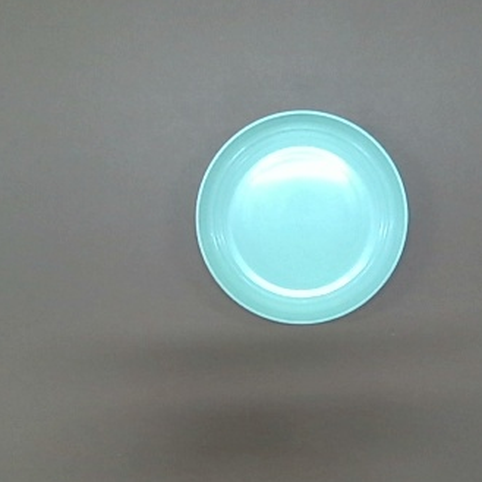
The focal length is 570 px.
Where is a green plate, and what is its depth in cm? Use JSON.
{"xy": [302, 217], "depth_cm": 55.0}
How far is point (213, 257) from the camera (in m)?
0.540
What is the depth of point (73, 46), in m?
0.534
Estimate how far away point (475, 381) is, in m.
0.574
